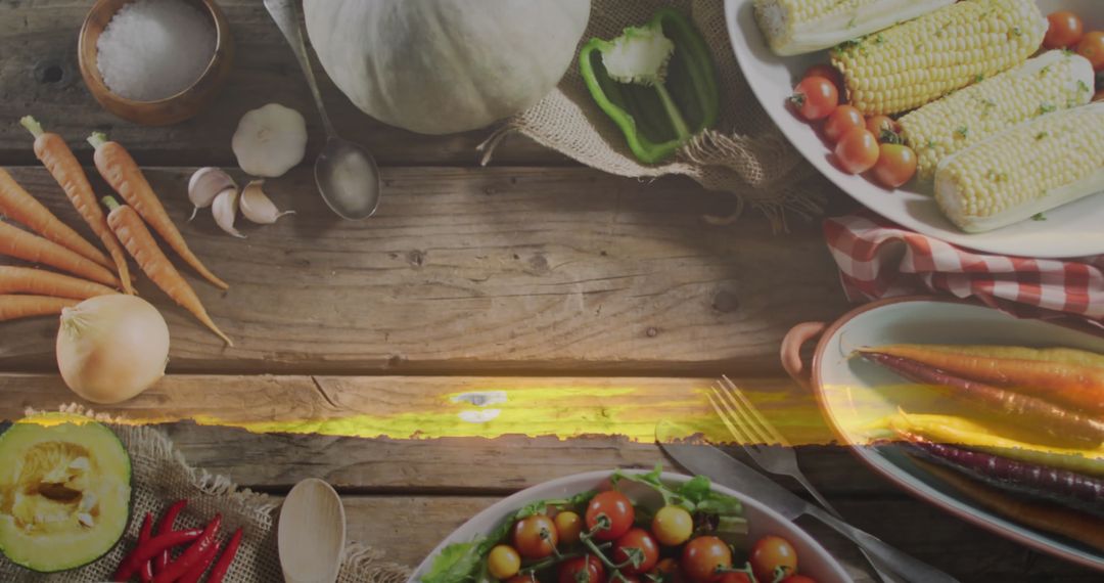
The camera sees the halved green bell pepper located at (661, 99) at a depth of 31.9 inches.
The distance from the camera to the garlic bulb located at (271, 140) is 31.8 inches.
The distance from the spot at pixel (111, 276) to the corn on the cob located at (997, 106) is 23.6 inches.
